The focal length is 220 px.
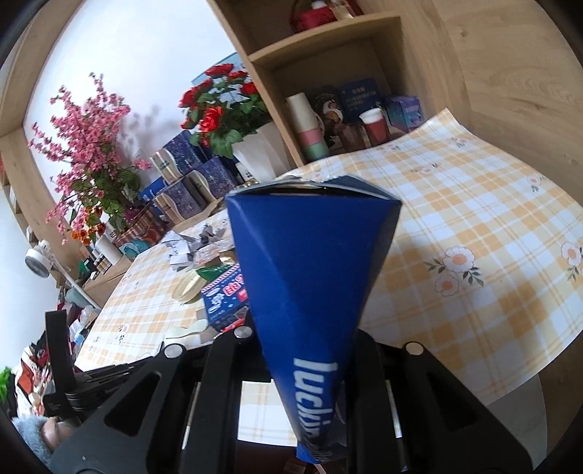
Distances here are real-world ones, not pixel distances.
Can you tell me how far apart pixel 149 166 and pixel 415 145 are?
3.402 ft

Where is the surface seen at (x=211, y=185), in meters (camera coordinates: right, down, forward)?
(-0.332, -0.199, 0.863)

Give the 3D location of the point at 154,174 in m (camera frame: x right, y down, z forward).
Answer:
(-0.747, -0.320, 1.020)

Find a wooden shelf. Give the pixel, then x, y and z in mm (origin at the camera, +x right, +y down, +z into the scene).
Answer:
(328, 55), at (134, -660, 628)

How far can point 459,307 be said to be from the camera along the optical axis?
0.156 m

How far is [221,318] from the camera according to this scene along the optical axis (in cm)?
23.8

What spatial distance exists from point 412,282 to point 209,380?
0.213 metres

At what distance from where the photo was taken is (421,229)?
25.3 cm

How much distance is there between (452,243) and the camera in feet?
0.695

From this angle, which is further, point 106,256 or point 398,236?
point 106,256

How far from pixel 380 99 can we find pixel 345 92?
137 millimetres

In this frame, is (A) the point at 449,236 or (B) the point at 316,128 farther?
(B) the point at 316,128

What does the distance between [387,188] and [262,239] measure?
36.7cm

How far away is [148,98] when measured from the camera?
0.766 meters

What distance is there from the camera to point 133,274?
0.627 m

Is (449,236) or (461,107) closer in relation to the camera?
(449,236)

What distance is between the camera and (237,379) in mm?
59

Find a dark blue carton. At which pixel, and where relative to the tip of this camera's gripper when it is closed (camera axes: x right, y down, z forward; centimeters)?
[310, 263], offset (0.2, -3.1, -8.7)

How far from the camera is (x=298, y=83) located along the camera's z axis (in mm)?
709
